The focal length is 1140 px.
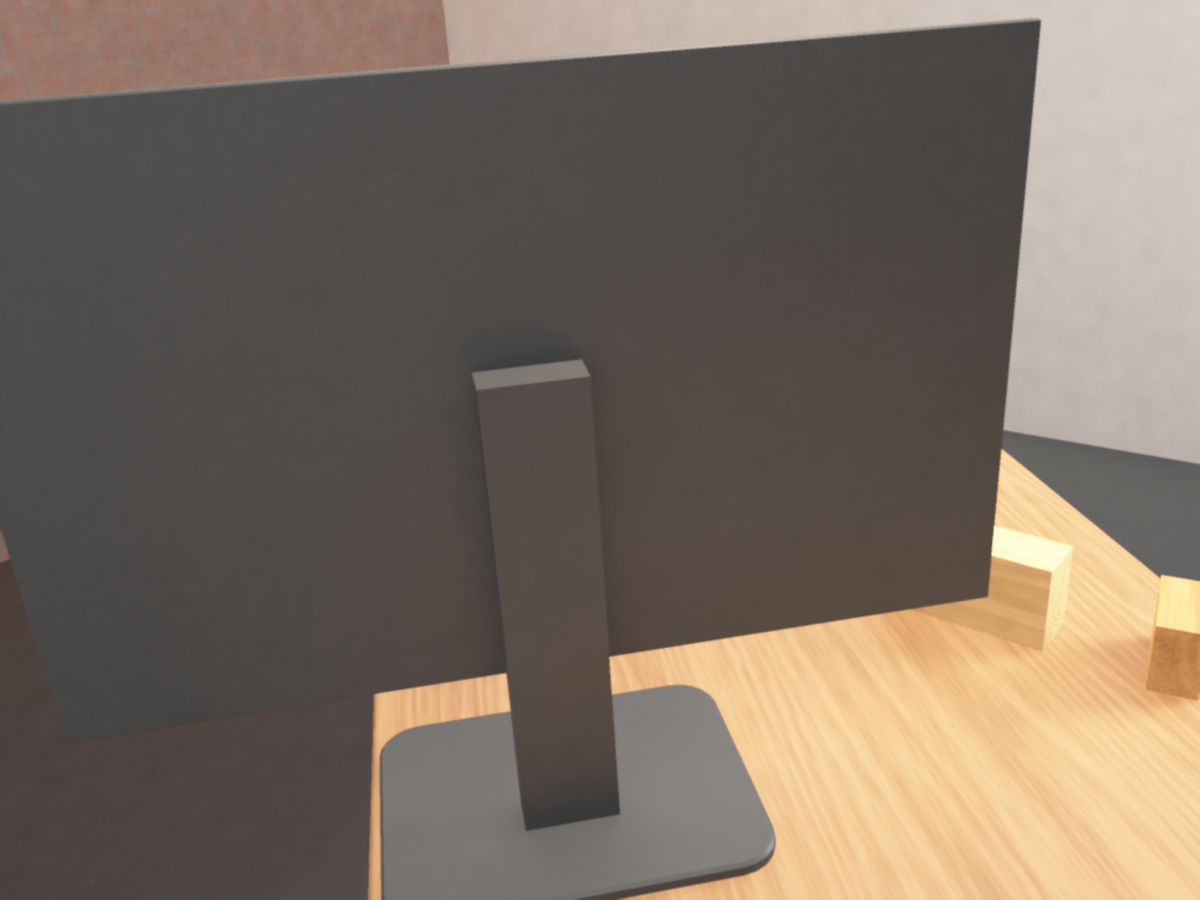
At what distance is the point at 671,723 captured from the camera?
28.71 inches

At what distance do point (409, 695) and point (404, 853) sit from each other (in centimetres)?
16.4

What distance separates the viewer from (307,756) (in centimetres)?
212.9

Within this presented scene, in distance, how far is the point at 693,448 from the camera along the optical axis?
1.973 feet

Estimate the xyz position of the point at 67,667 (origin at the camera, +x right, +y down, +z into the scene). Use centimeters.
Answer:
(-27.4, 11.2, 58.5)

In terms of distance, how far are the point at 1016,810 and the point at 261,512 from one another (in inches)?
17.85

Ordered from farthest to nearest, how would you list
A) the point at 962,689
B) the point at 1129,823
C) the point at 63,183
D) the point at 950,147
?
the point at 962,689 > the point at 1129,823 > the point at 950,147 > the point at 63,183

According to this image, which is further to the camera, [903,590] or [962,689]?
[962,689]

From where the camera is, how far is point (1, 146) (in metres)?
0.48

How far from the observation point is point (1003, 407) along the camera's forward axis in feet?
2.06

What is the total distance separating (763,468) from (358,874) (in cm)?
148.9

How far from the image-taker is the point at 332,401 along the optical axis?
1.821ft

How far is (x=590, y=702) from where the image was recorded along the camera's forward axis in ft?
2.04

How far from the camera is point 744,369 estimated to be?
0.59 meters

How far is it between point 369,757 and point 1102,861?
1.69 metres

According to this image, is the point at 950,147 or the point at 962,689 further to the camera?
the point at 962,689

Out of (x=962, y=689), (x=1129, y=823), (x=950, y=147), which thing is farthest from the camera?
(x=962, y=689)

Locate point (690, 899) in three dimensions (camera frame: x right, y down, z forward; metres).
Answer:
(0.048, 0.241, 0.608)

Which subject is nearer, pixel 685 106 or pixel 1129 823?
pixel 685 106

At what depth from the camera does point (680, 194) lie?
546mm

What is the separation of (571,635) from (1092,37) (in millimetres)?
2730

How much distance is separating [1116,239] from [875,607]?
2617 millimetres

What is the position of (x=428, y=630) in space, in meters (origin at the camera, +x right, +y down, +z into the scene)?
(-0.093, 0.098, 0.616)
